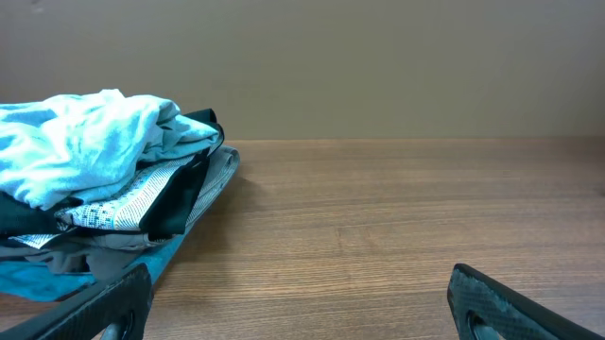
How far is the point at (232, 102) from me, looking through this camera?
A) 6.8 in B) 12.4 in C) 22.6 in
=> C) 22.6 in
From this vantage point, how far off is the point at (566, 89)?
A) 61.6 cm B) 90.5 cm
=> A) 61.6 cm
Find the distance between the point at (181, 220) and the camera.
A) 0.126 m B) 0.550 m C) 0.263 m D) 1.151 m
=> C) 0.263 m
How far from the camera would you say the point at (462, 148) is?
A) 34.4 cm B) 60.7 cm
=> B) 60.7 cm
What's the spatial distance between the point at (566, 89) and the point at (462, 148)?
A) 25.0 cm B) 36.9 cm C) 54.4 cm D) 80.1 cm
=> A) 25.0 cm
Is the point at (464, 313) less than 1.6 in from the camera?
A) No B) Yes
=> A) No
